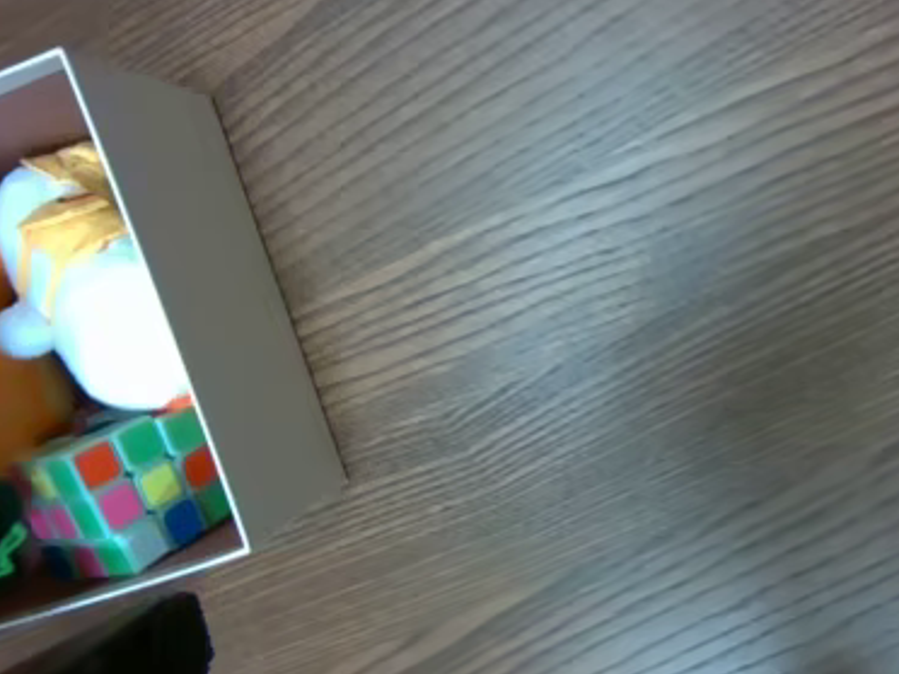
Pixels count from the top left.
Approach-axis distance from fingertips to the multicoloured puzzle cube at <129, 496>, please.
In the pointing direction, the distance still to close between the jaws and the multicoloured puzzle cube at <129, 496> is 19.4 centimetres.
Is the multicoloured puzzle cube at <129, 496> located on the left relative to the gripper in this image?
yes
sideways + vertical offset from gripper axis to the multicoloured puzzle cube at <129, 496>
In the end effector's frame, pointing the fingers straight at the multicoloured puzzle cube at <129, 496> calls for a shift of 18.1 centimetres to the left and 11.6 centimetres down.
